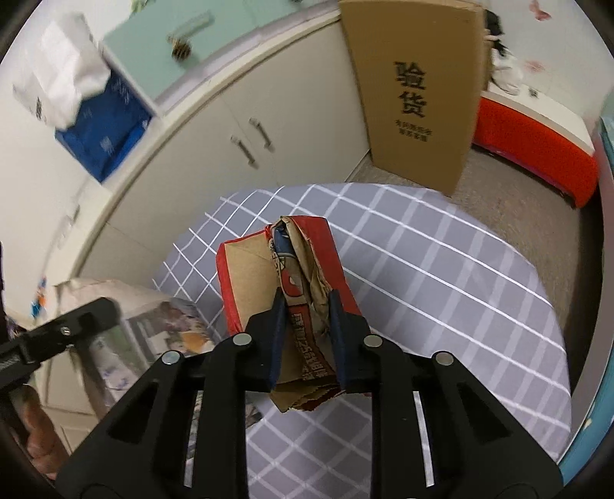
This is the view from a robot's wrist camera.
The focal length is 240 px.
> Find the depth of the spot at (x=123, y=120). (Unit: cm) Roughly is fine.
41 cm
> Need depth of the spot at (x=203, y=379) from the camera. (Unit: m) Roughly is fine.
0.06 m
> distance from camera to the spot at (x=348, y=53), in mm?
657 mm
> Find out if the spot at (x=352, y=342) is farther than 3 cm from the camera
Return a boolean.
true
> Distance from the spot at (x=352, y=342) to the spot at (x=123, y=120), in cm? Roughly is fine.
68 cm
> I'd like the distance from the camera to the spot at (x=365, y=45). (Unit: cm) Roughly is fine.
57 cm
